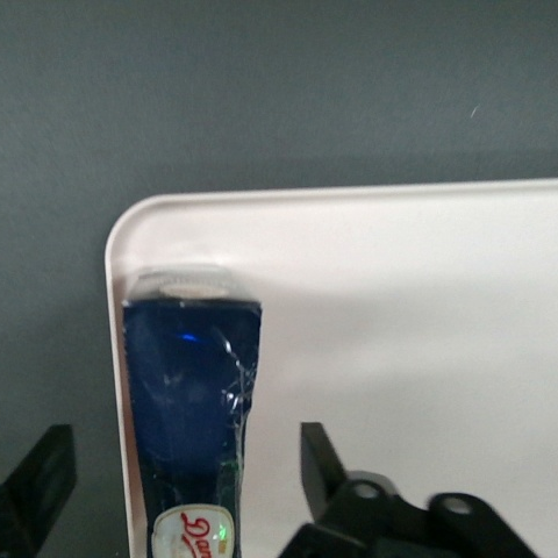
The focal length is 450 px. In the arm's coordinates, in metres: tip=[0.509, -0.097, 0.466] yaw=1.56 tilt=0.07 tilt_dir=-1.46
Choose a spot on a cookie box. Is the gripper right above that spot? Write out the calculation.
Cookie box: pixel (190, 372)
Spot straight below the gripper: (182, 429)
Gap right in the image ≈ 0.004 m
Gap up in the image ≈ 0.025 m
Image right, in the arm's axes = (cos(yaw), sin(yaw)) = (cos(1.56), sin(1.56)) = (0.011, 1.000)
Image up, in the arm's axes = (-sin(yaw), cos(yaw)) = (-1.000, 0.011)
Move = gap right · image right + gap up · image up = 0.004 · (0.011, 1.000) + 0.025 · (-1.000, 0.011) = (-0.025, 0.004) m
Goal = tip + move = (0.509, -0.097) + (-0.025, 0.004) = (0.484, -0.093) m
Length of the move = √((-0.025)² + 0.004²) = 0.025 m
Lined up (within 0.02 m)? 0.025 ≥ 0.02, so no
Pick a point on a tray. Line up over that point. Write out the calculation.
Tray: pixel (399, 302)
Spot straight below the gripper: (182, 429)
Gap right in the image ≈ 0.088 m
Gap up in the image ≈ 0.039 m
Image right, in the arm's axes = (cos(yaw), sin(yaw)) = (cos(1.56), sin(1.56)) = (0.011, 1.000)
Image up, in the arm's axes = (-sin(yaw), cos(yaw)) = (-1.000, 0.011)
Move = gap right · image right + gap up · image up = 0.088 · (0.011, 1.000) + 0.039 · (-1.000, 0.011) = (-0.038, 0.088) m
Goal = tip + move = (0.509, -0.097) + (-0.038, 0.088) = (0.471, -0.009) m
Length of the move = √((-0.038)² + 0.088²) = 0.096 m
Lined up to begin with (within 0.02 m)? 0.096 ≥ 0.02, so no
